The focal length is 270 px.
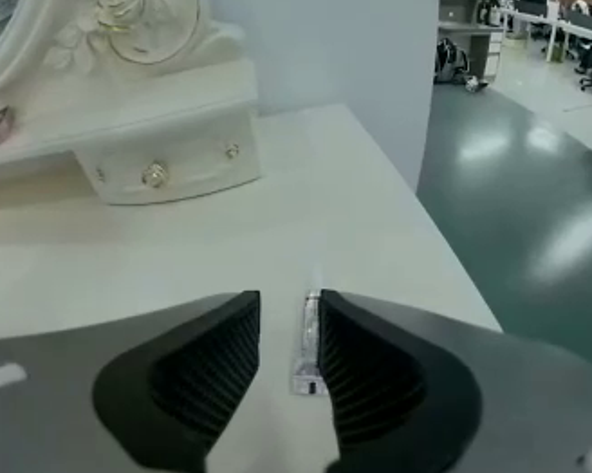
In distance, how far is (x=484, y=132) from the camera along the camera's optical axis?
68.83 inches

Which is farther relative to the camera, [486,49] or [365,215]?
[486,49]

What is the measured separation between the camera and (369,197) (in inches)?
8.71

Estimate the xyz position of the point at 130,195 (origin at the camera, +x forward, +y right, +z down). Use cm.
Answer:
(23.5, -15.7, -3.2)

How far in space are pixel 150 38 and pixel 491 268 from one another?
4.593 feet

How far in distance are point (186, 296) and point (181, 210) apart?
0.091 meters

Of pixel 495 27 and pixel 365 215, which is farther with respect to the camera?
pixel 495 27

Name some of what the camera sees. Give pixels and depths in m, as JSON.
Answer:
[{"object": "small drawer", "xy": [154, 166], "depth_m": 0.206}]

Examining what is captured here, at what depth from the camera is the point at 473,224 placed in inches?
49.43

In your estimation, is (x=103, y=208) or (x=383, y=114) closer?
(x=103, y=208)

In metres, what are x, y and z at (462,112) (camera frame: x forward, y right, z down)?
(1.956, 1.458, -0.983)

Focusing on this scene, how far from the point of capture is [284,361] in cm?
14.7

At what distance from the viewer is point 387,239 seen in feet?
0.627

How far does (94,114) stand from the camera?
7.84 inches

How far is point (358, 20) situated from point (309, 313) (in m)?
0.338

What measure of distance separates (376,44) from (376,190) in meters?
0.229

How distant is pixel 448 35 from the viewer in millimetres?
2216

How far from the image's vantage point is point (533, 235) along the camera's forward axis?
115.3 cm
